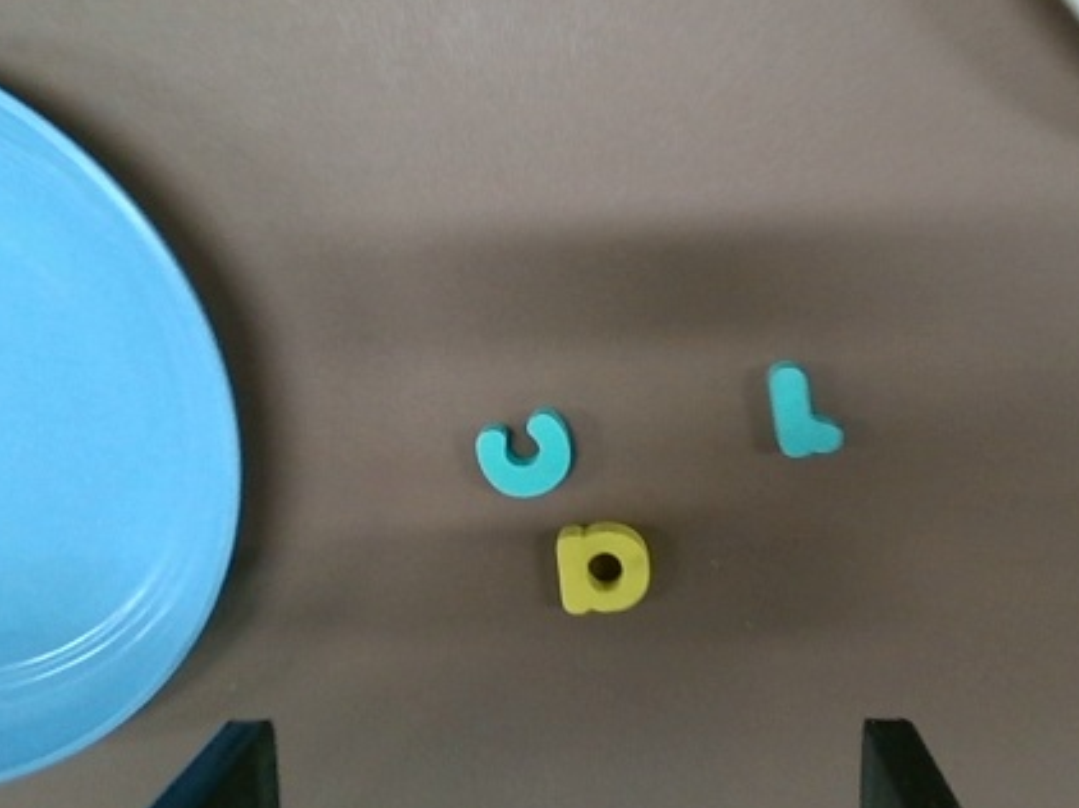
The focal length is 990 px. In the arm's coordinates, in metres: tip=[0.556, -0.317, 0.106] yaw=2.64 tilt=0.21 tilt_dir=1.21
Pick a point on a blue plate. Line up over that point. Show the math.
Blue plate: at (26, 438)
Spot straight below the gripper: (583, 472)
Error right in the image ≈ -0.146 m
Error up in the image ≈ 0.018 m
Image right, in the arm's axes = (cos(yaw), sin(yaw)) = (cos(2.64), sin(2.64)) = (-0.877, 0.481)
Image up, in the arm's axes = (-sin(yaw), cos(yaw)) = (-0.481, -0.877)
Move = error right × image right + error up × image up = -0.146 × (-0.877, 0.481) + 0.018 × (-0.481, -0.877) = (0.119, -0.086) m
Goal = tip + move = (0.556, -0.317) + (0.119, -0.086) = (0.675, -0.403) m
Length of the move = √(0.119² + (-0.086)²) = 0.147 m
Lined up before the move (within 0.02 m)? 0.147 ≥ 0.02, so no
